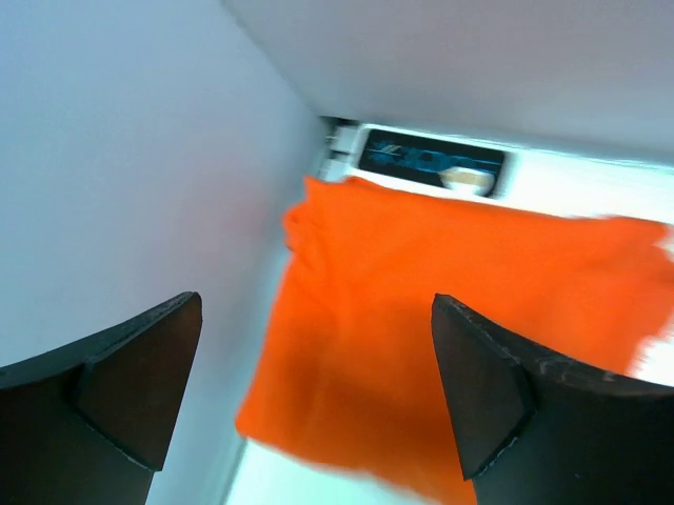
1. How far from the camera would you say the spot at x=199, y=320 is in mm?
151mm
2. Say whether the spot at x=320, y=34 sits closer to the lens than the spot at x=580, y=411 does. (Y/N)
N
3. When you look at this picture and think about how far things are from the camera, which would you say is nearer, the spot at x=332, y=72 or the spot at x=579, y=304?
The spot at x=579, y=304
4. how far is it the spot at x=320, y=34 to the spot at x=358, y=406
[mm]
233mm
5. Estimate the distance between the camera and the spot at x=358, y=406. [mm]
273mm
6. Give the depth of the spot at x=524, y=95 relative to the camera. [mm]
232mm
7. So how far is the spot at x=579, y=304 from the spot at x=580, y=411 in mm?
211mm
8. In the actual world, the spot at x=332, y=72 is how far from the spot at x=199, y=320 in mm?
202mm
